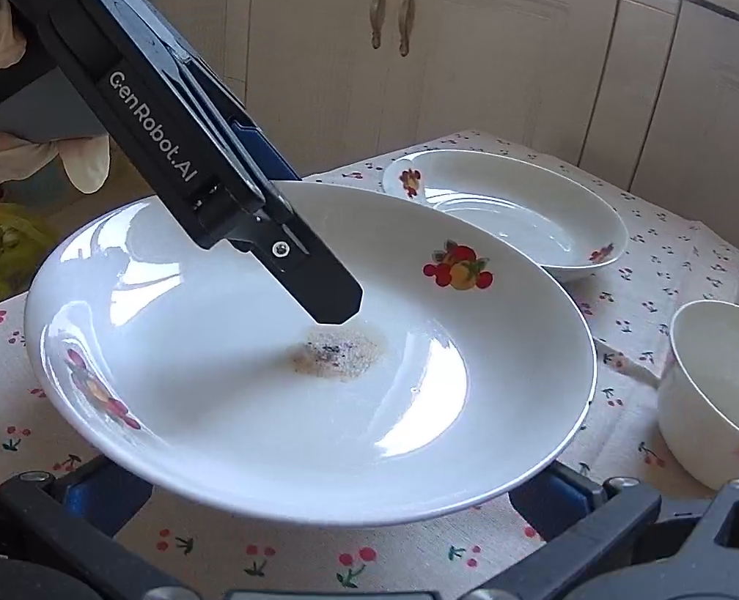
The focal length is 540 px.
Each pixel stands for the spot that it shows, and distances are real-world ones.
The distance from point [115, 19] to point [490, 329] is 5.9 in.
Point [567, 139] is at a depth of 30.0 in.
Between point [616, 291] and point [490, 329], the one that comes first in depth is point [490, 329].
The actual distance between point [567, 139] and point [174, 250] is close to 28.2 in.
Measured from the camera, point [174, 250] is 7.4 in away.
